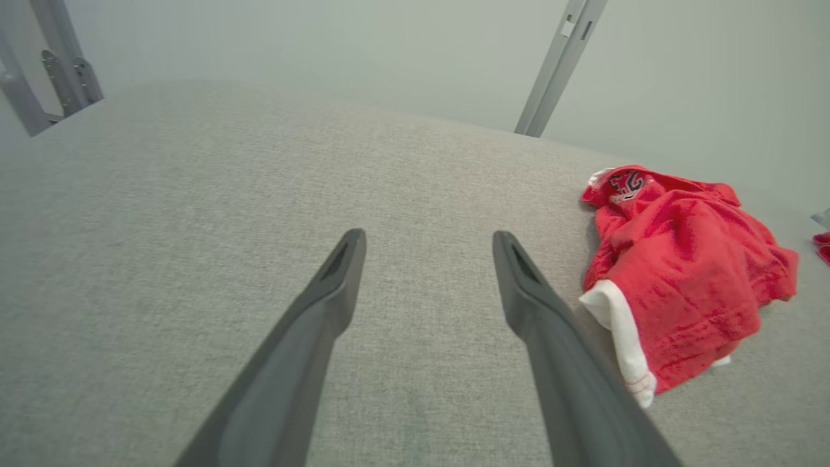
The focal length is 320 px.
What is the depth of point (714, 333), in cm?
17.9
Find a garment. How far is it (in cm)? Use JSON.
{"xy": [681, 272], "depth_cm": 17.8}
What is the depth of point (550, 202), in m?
0.305
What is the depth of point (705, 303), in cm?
17.8
